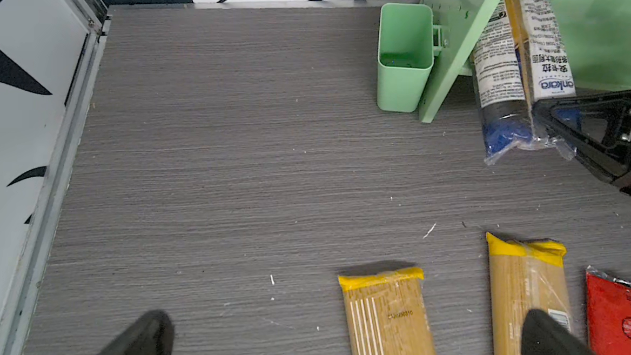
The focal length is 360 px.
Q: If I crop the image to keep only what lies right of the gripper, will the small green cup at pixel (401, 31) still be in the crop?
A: yes
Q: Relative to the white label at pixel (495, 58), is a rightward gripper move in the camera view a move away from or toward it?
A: toward
